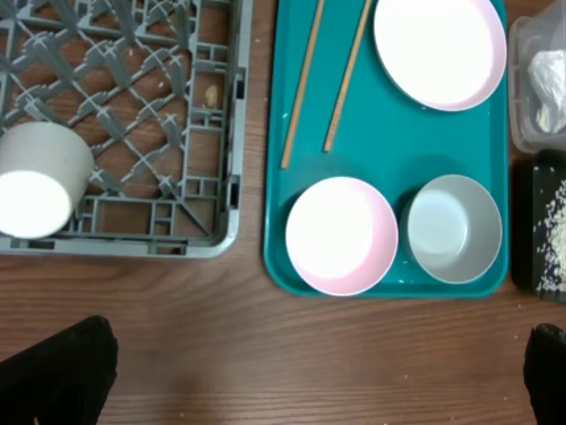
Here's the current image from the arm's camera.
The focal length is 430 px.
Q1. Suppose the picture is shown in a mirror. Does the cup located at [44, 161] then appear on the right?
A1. yes

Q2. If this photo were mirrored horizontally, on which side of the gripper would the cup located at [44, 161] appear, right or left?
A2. right

